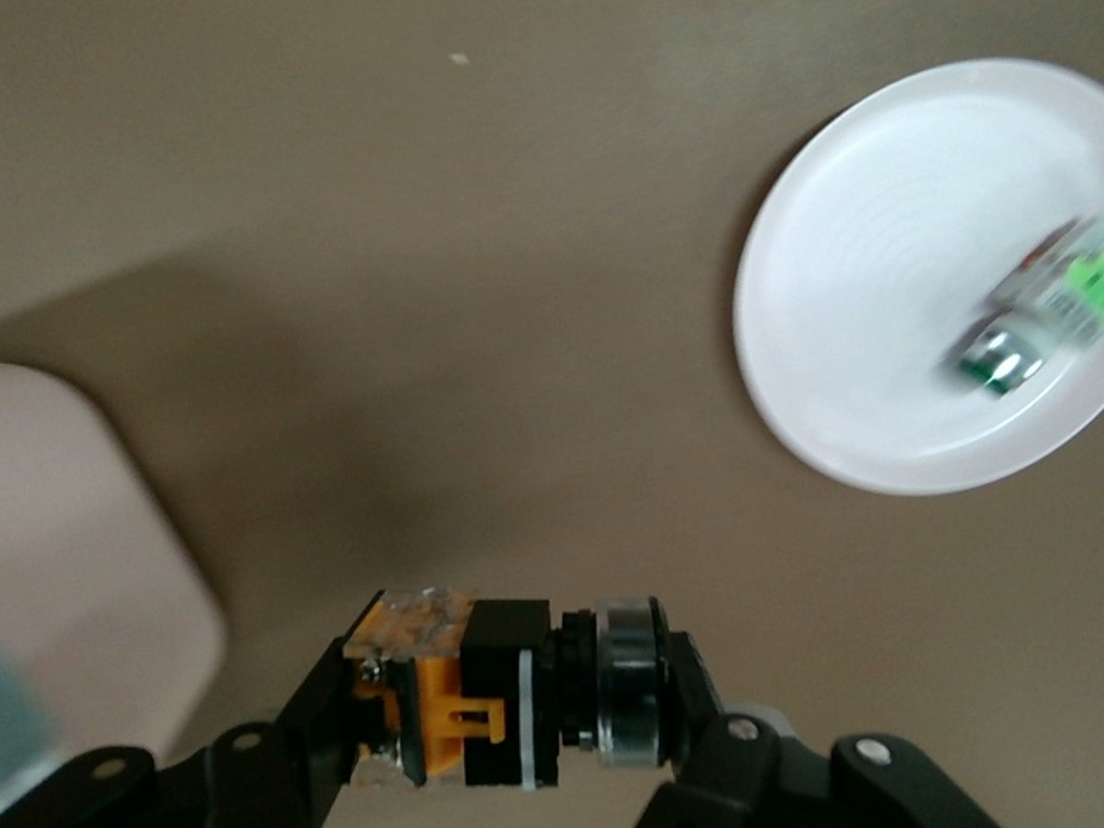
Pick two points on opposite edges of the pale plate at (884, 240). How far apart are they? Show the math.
True span ≈ 18.4 cm
Edges: (919, 75), (919, 494)
Apparent span = 494 - 75 = 419 px
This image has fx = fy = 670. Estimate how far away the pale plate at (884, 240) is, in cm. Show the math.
Distance = focal length × true span / apparent span = 670 × 18.4 / 419 = 29.4 cm
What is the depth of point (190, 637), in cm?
32.5
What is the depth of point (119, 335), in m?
0.32
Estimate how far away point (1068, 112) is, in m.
0.27
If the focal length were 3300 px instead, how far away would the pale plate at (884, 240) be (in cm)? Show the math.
Distance = focal length × true span / apparent span = 3300 × 18.4 / 419 = 144.9 cm
